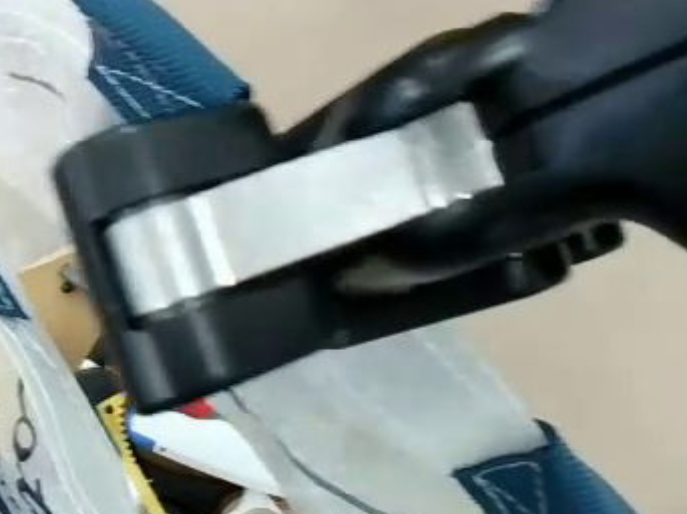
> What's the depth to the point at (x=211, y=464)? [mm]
373 mm
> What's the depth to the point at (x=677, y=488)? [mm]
476 mm
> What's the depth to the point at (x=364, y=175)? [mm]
74 mm
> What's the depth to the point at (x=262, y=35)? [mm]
477 mm
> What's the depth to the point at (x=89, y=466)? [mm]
117 mm
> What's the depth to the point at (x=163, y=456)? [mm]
369 mm
